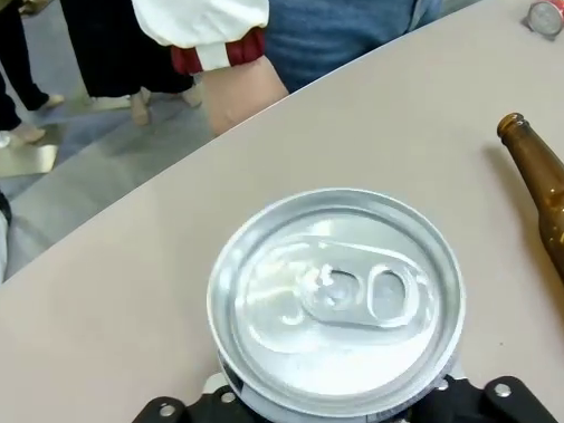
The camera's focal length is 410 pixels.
Q1. Point to a red can.
A1. (552, 12)

Q2. Does the camera see point (509, 92) from a shorter distance than point (166, 137)?
A2. yep

